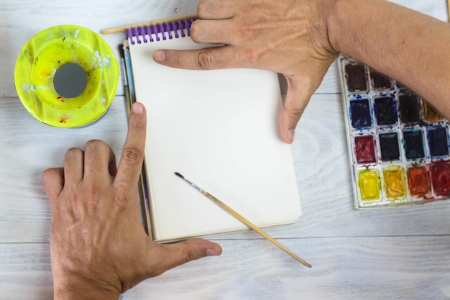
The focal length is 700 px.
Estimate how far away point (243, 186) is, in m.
0.68
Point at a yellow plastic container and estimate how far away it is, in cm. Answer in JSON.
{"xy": [51, 61], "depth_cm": 65.3}
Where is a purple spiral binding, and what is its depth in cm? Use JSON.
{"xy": [159, 32], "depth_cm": 67.0}
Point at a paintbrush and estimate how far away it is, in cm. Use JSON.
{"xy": [244, 219], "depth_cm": 66.7}
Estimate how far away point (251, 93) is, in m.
0.68
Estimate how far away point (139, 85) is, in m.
0.67
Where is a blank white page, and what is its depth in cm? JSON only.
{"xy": [213, 146], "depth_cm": 67.4}
